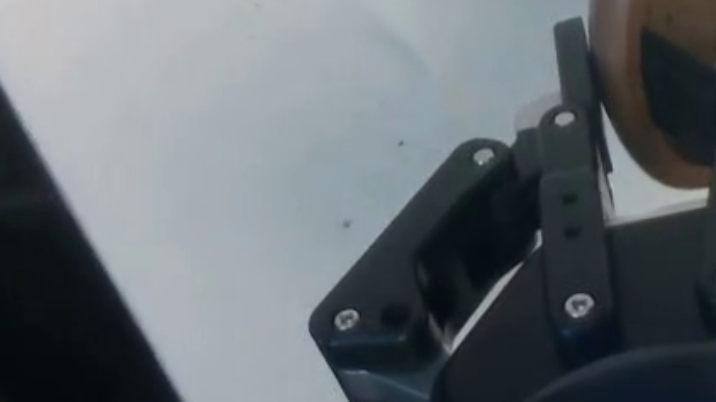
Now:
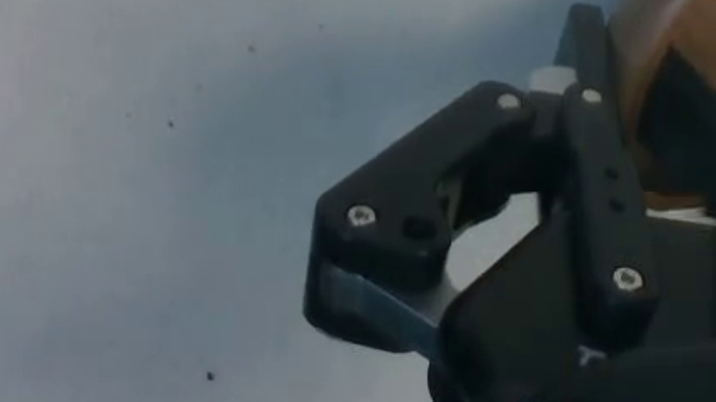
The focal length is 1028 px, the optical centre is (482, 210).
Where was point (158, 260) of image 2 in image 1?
[280, 140]
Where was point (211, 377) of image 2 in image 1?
[347, 225]
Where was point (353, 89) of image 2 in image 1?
out of view
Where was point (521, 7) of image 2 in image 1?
out of view
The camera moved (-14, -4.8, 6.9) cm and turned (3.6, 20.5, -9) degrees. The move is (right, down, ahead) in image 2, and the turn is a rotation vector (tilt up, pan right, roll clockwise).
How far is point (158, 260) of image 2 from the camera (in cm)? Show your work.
In image 1: (280, 140)
Lens distortion: small
Without the rotation = (280, 140) rotated by (-3.6, -20.5, 9) degrees = (-136, 132)
Shift in x = -136 - 158 = -294 px
Pixels from centre = -136 - 482 = -618 px
Depth = (focal length * move right - pixels from centre * move ahead) / shift = (1028 * (-14) - (-618) * 6.9) / (-294) = (-14392 - (-4264.2)) / (-294) = -10127.8 / (-294) = 34.4 cm
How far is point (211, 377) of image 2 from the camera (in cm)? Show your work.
In image 1: (347, 225)
Lens distortion: small
Without the rotation = (347, 225) rotated by (-3.6, -20.5, 9) degrees = (-70, 240)
Shift in x = -70 - 211 = -281 px
Pixels from centre = -70 - 482 = -552 px
Depth = (focal length * move right - pixels from centre * move ahead) / shift = (1028 * (-14) - (-552) * 6.9) / (-281) = (-14392 - (-3808.8)) / (-281) = -10583.2 / (-281) = 37.7 cm
